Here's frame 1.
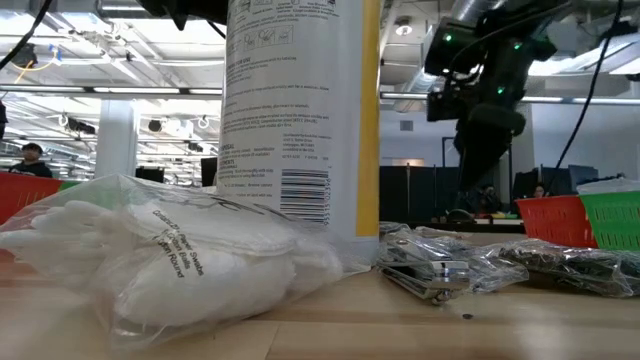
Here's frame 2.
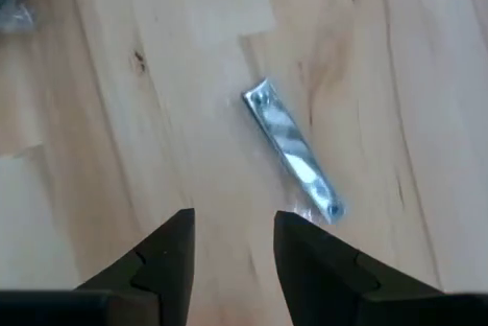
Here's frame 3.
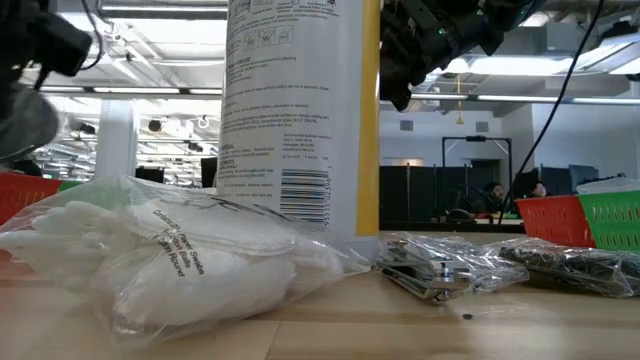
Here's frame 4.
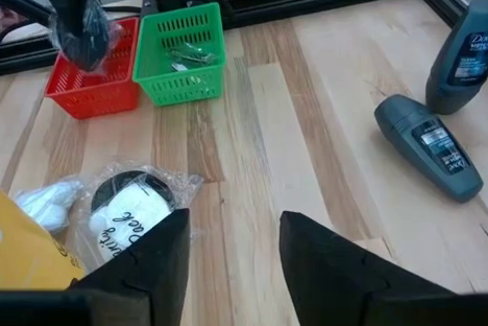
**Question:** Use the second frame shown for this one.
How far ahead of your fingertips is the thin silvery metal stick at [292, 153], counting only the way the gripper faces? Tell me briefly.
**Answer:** About 2.8 in, forward only.

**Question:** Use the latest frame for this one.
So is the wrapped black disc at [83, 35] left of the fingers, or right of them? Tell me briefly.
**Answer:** From what I can see, left.

